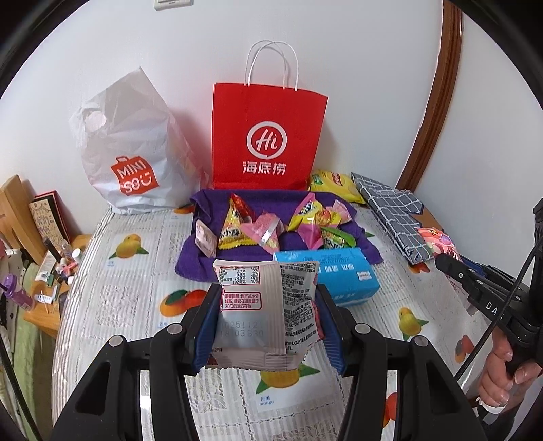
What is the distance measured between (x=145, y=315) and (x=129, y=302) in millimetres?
39

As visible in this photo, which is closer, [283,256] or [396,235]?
[283,256]

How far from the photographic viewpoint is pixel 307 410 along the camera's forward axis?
184 mm

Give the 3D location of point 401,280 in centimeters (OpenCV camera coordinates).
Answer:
(27.7, 9.1, 36.1)

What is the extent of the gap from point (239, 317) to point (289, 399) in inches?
7.51

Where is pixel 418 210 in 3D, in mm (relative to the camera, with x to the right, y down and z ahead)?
(491, -84, 550)

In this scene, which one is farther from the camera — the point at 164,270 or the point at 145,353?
the point at 164,270

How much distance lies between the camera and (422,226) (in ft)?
1.621

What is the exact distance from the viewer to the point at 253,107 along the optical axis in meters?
0.346

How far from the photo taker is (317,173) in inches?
21.61

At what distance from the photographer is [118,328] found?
226 mm

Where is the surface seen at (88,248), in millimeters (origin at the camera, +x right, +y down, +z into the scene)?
(-377, 26, 317)

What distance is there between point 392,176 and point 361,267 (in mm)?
554

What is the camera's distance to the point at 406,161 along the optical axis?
0.616 m

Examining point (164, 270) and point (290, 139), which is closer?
point (164, 270)

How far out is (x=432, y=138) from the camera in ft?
1.614

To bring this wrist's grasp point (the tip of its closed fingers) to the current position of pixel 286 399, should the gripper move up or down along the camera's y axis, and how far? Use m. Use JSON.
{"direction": "down", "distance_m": 0.163}

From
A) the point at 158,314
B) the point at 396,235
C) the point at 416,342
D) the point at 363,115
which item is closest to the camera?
the point at 416,342

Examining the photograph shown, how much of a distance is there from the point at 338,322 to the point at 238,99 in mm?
393

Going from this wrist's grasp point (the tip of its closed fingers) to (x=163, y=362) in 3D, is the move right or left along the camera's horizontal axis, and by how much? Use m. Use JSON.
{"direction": "left", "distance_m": 0.036}

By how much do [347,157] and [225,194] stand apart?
38.9 centimetres

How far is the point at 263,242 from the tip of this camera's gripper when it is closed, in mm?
220

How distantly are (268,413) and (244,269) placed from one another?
8.00 inches

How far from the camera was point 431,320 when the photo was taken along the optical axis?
0.287 m

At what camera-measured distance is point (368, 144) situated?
554 mm

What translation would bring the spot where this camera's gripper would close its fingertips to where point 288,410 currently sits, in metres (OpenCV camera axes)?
(0.025, 0.175, 0.053)

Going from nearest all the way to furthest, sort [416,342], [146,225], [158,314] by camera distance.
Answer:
[416,342]
[158,314]
[146,225]
